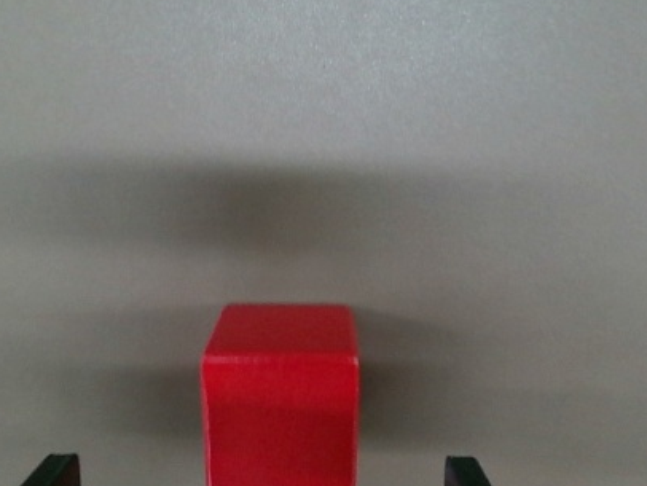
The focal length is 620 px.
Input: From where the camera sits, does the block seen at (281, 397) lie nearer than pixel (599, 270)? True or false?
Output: True.
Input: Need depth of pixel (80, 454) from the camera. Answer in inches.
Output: The camera is 9.8 inches from pixel (80, 454).
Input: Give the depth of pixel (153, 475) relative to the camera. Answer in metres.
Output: Maybe 0.251 metres.
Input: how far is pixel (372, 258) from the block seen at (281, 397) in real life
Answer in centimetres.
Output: I'd say 6.7 centimetres.
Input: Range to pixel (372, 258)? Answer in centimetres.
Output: It's 23.3 centimetres away.
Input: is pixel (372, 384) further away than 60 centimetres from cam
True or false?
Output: False.
